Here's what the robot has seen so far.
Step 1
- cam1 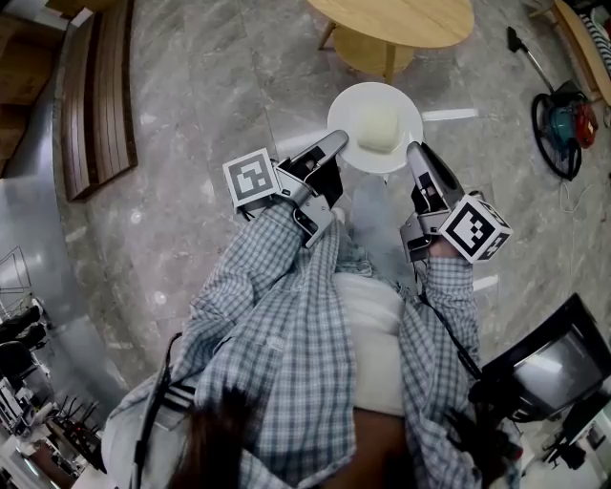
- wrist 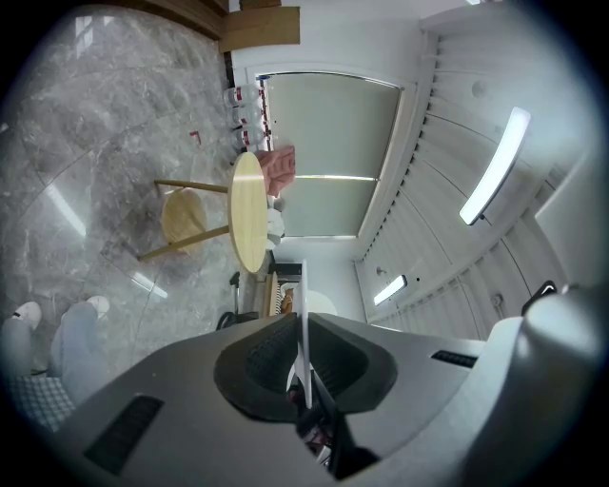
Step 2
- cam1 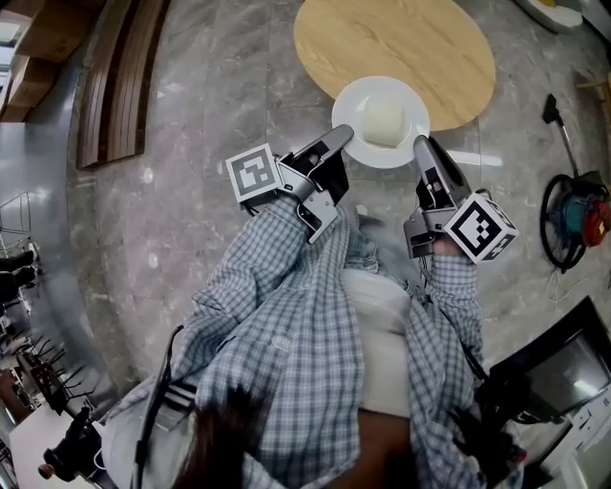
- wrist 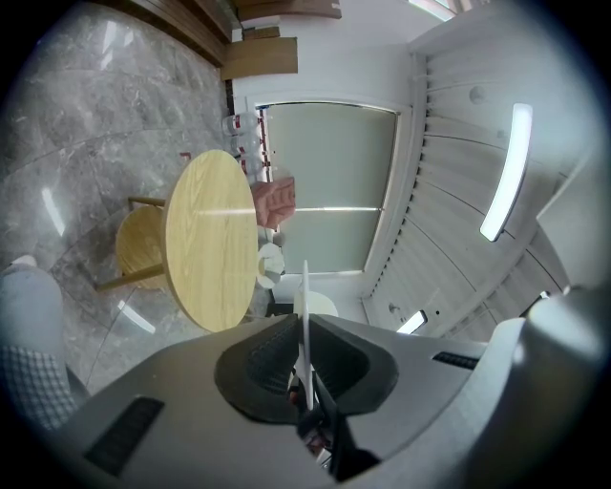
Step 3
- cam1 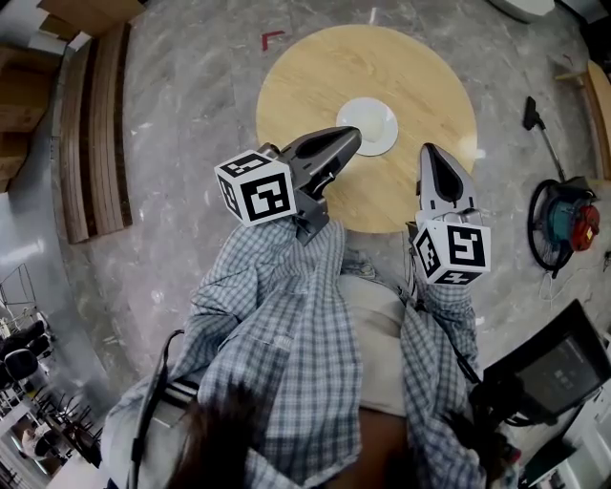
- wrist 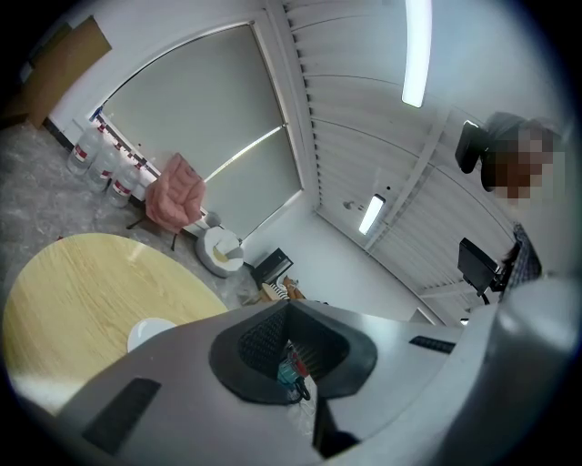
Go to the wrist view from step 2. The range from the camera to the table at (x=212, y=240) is 1.1 feet.
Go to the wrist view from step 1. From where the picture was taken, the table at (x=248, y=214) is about 1.9 feet away.
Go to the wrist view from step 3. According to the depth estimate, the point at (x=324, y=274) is 10.3 feet from the camera.
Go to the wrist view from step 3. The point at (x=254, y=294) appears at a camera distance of 8.0 feet.
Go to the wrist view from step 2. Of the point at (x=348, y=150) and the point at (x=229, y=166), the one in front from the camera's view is the point at (x=229, y=166).
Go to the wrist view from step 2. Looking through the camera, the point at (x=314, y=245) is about 9.6 feet away.
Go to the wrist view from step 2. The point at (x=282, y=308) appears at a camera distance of 10.5 feet.
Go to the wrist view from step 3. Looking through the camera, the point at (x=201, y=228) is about 6.5 feet away.
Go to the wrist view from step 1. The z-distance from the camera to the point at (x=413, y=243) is 6.7 feet.
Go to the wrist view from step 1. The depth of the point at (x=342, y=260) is 13.6 feet.
